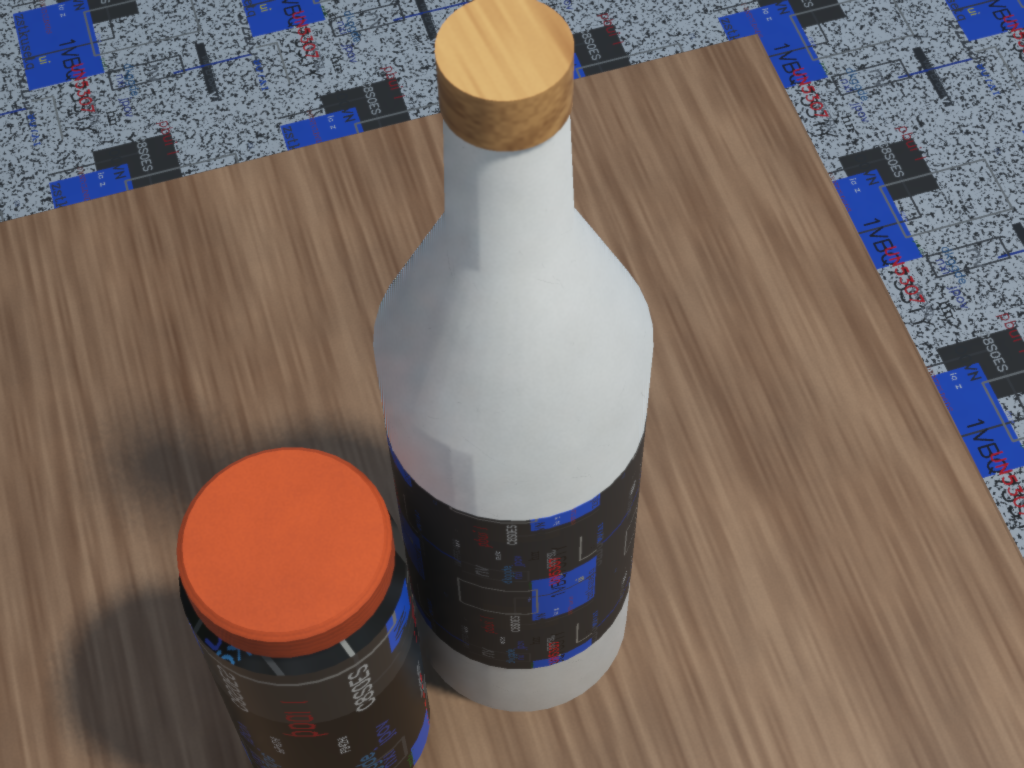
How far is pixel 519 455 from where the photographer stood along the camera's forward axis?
1.489 ft

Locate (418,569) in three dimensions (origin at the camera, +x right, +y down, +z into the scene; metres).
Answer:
(-0.030, 0.059, 0.552)

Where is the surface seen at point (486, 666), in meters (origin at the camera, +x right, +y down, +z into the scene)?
(-0.008, 0.094, 0.582)

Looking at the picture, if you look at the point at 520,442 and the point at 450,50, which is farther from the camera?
the point at 520,442

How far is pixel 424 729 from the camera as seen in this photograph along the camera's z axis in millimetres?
593

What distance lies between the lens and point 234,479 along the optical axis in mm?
495

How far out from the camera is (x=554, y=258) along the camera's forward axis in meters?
0.42

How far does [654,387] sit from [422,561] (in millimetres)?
172

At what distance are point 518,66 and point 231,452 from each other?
1.082 feet

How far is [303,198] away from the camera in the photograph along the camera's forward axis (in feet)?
2.40

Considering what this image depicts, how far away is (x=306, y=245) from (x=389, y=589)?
256mm

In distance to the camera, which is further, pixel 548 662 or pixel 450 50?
pixel 548 662

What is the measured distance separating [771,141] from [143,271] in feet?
0.88

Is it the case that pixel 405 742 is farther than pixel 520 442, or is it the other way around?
pixel 405 742

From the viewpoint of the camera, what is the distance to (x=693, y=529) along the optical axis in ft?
2.13

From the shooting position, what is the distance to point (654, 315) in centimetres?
69.8

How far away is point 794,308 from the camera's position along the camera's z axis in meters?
0.70
